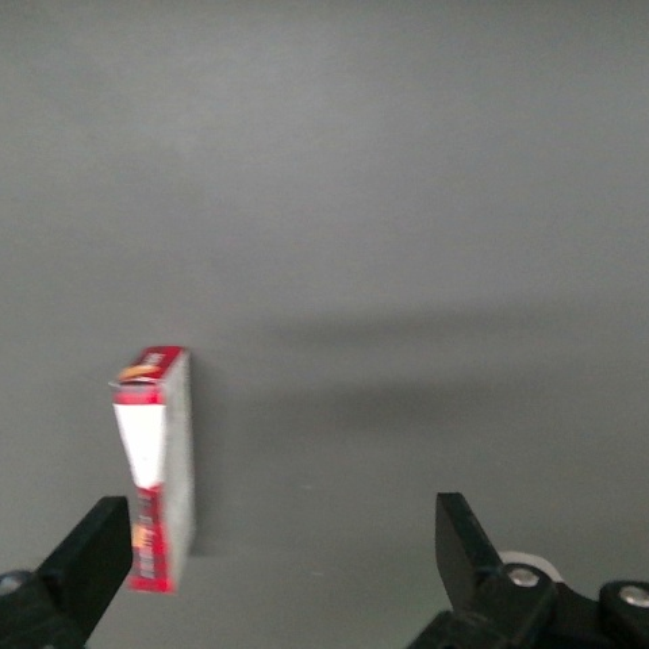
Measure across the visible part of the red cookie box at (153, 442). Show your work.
Physical size ~ 23.0 cm
Opposite edges: (150, 348), (160, 592)
Size in pixels = sqrt((160 - 150)**2 + (592 - 348)**2) = 244 px
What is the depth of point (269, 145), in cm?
48.4
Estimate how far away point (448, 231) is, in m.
0.50
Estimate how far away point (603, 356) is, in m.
0.53
